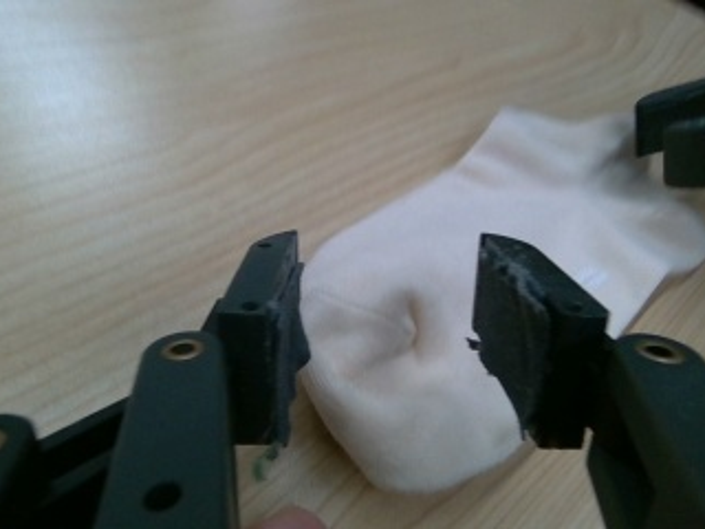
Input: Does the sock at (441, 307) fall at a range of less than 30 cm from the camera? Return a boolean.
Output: true
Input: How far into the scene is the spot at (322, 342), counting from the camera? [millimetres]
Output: About 97 mm from the camera.
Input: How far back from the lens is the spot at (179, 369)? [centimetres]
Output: Maybe 6.5 cm.
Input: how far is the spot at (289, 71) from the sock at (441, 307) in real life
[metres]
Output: approx 0.140 m
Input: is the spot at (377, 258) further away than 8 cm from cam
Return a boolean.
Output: true
